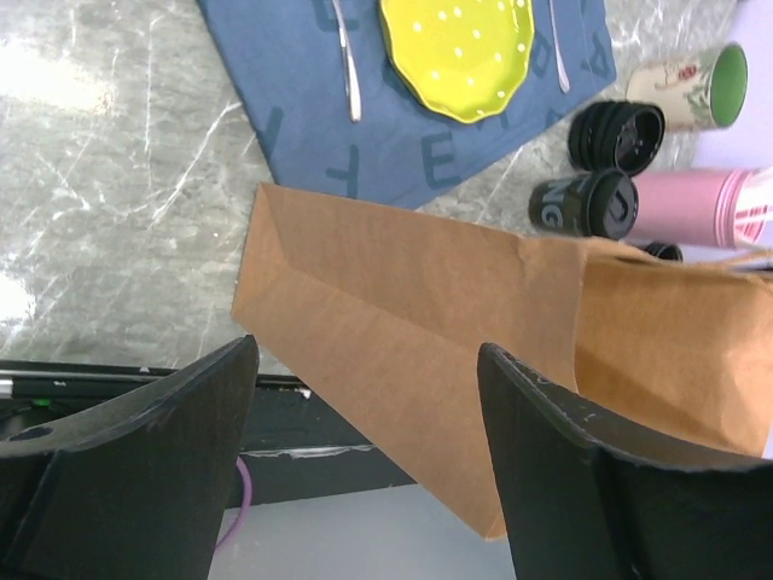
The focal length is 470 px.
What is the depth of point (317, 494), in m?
0.496
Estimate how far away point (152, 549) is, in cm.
8.5
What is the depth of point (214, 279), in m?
0.401
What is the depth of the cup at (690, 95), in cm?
61.2
